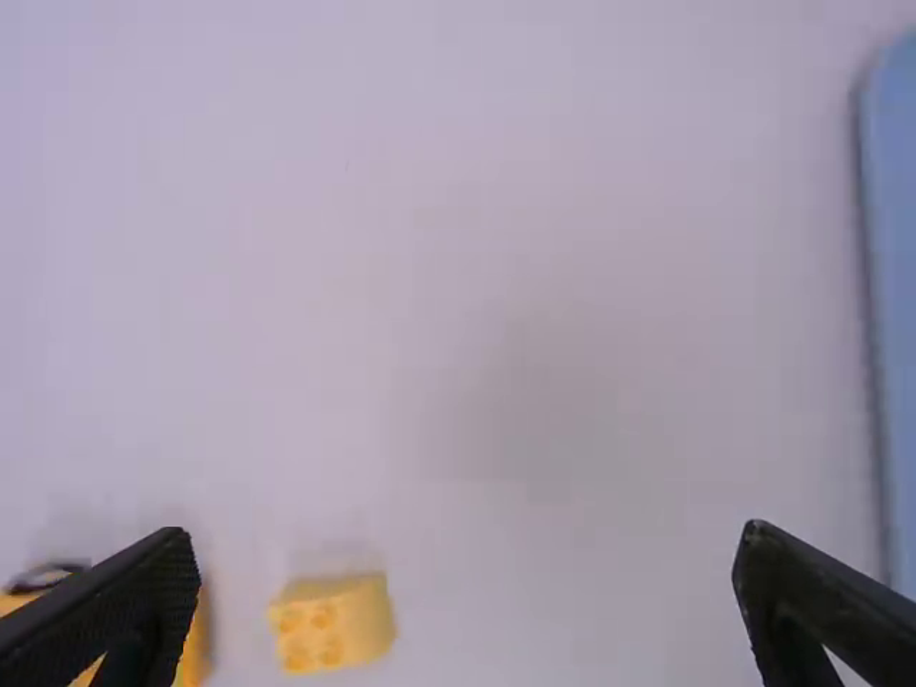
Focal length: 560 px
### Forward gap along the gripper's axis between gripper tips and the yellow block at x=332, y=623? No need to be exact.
9 cm

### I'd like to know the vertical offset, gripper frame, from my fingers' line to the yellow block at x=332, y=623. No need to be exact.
14 cm down

